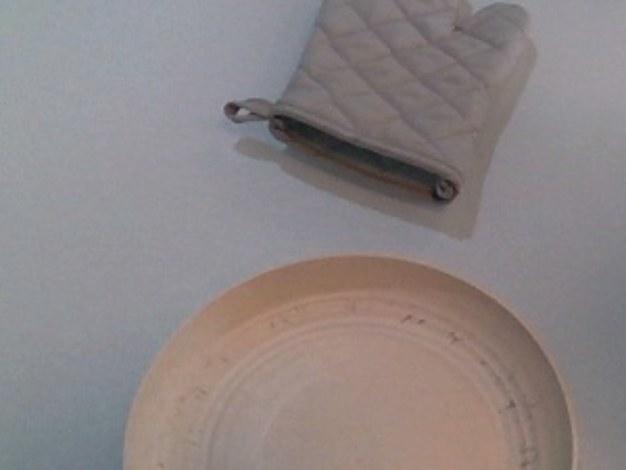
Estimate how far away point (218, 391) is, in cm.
44.7
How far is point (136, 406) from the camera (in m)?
0.43
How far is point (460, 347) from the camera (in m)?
0.47
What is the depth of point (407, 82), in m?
0.59
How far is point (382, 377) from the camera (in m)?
0.46
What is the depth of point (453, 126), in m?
0.56
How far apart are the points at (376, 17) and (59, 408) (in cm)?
38.0
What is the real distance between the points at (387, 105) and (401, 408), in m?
0.23
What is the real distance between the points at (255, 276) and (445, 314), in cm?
11.8
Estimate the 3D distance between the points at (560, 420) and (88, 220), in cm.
35.4
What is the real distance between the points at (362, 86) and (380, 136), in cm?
5.3
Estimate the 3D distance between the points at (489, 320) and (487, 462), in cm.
8.7
